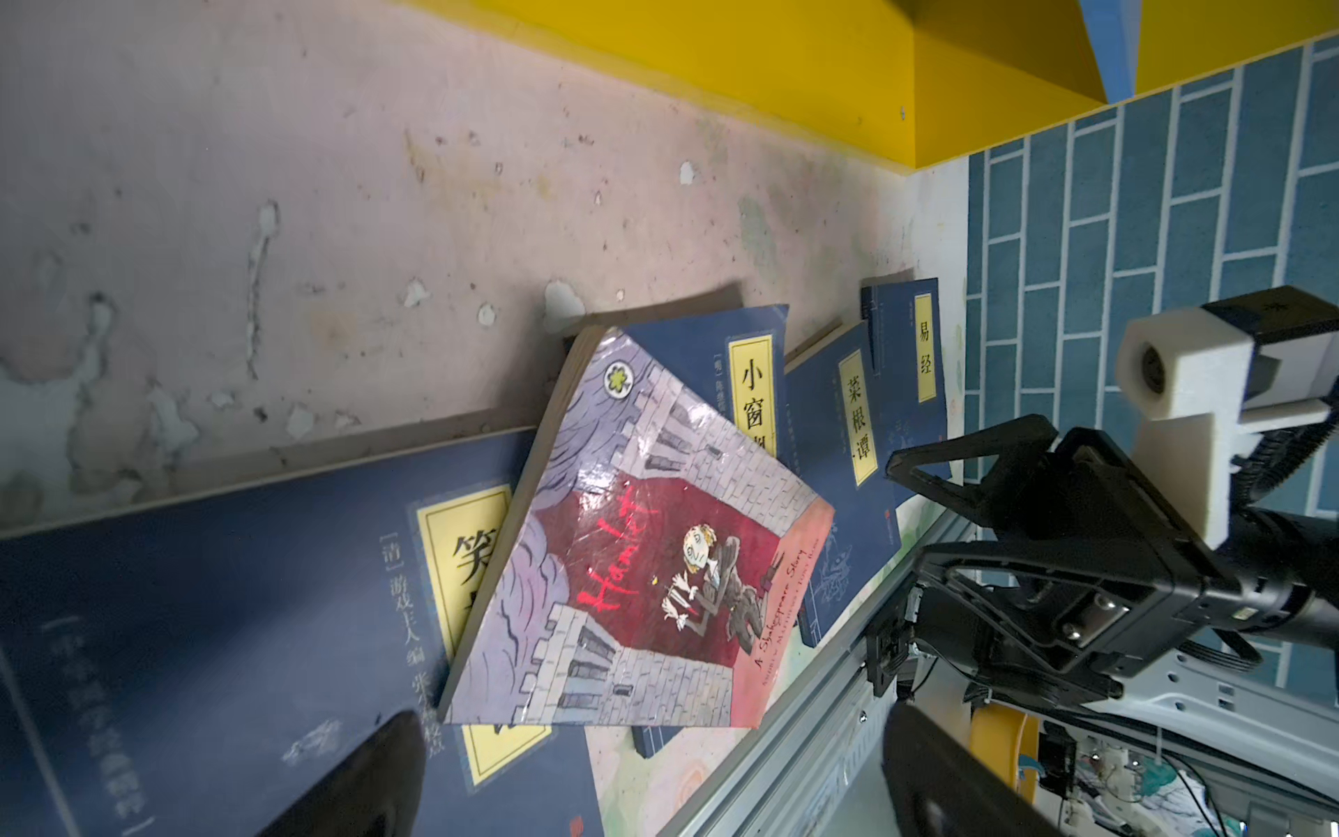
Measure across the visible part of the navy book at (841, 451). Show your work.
Physical size ≈ 19.2 cm
Edge pixels: (835, 331), (850, 601)
Apparent size = √((850 − 835)² + (601 − 331)²) = 270 px
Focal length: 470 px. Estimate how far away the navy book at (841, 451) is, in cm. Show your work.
Depth = focal length × physical size / apparent size = 470 × 19.2 / 270 = 33.4 cm
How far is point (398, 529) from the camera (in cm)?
13.3
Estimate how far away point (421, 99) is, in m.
0.145
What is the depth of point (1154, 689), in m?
0.322
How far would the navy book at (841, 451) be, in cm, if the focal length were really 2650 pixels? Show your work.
Depth = focal length × physical size / apparent size = 2650 × 19.2 / 270 = 188.4 cm
